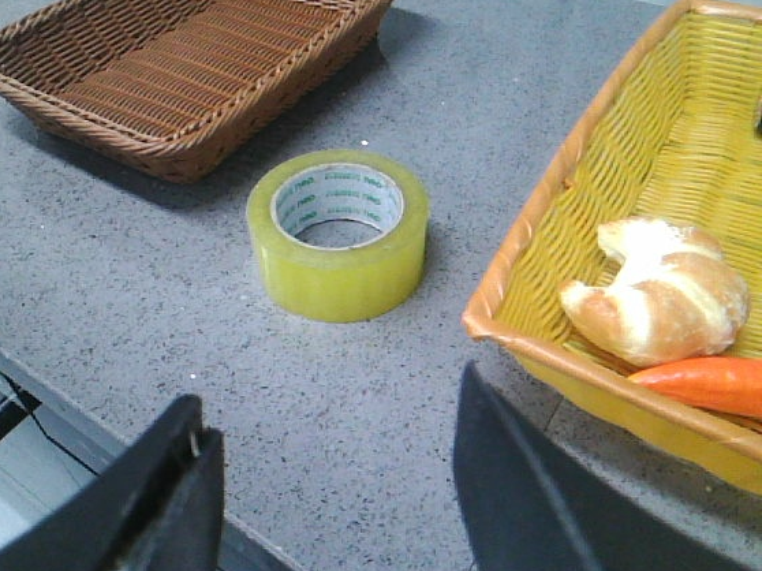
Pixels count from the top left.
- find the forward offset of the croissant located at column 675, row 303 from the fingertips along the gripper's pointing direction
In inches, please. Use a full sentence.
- For the fingertips to be even with the croissant located at column 675, row 303, the arm must advance 7.9 inches.
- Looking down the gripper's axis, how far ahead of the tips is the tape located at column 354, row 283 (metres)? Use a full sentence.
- Ignoring sideways offset, the tape located at column 354, row 283 is ahead of the fingertips along the gripper's pointing direction by 0.254 metres.
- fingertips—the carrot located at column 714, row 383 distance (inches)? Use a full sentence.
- The straight-line distance between the gripper tips and the carrot located at column 714, row 383 is 10.6 inches.
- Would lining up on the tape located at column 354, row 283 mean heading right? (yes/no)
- yes
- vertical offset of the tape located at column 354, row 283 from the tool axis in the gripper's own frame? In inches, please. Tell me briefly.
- Shift 3.1 inches down.
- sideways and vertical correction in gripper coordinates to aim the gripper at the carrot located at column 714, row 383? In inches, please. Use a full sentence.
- The gripper should go 7.0 inches to the right and 3.8 inches down.
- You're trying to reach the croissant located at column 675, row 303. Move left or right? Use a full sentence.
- To grasp the croissant located at column 675, row 303, the jaws have to slide right.
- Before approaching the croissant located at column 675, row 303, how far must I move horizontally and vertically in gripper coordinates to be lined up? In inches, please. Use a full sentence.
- Move the gripper 6.6 inches to the right and 2.6 inches down.
